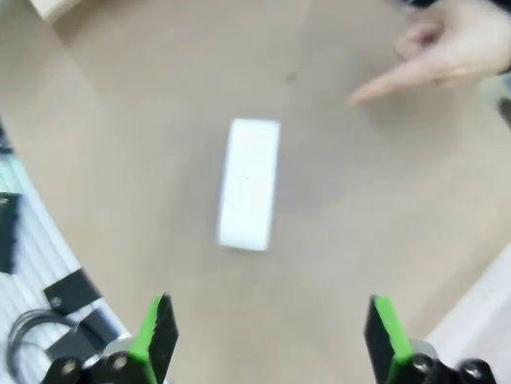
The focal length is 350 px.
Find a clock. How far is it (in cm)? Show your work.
Location: (248, 182)
Opposite edges: (242, 249), (254, 119)
Span in the image = √((254 - 242)² + (249 - 119)²) = 131 px
True span ≈ 13.1 cm
Depth = focal length · true span / span in the image = 350 · 13.1 / 131 = 35.0 cm
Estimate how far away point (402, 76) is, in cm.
24.6
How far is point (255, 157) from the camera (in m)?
0.344
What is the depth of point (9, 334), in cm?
52.5
